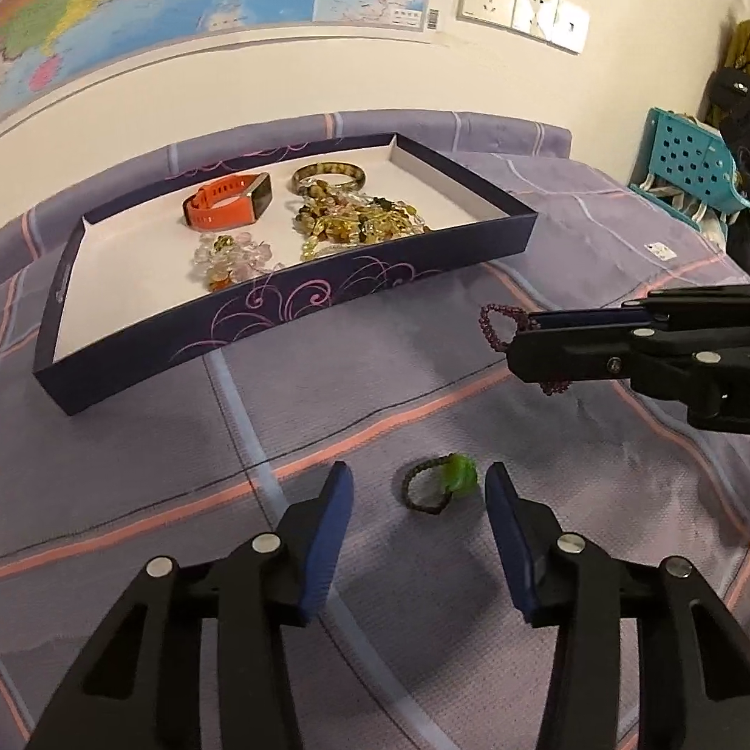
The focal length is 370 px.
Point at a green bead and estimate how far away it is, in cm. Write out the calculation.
Pixel: (461, 480)
Opposite edges: (460, 454), (460, 494)
Span in pixels = 494 - 454 = 40 px
Physical span ≈ 1.4 cm
Distance = focal length * physical span / span in pixels = 370 * 1.4 / 40 = 12.9 cm
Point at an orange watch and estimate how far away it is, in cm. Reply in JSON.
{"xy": [204, 214], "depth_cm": 20.2}
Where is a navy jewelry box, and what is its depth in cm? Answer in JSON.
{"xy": [106, 340], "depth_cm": 11.3}
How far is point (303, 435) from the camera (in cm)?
13.5
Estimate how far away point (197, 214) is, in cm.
20.2
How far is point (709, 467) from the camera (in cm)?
14.1
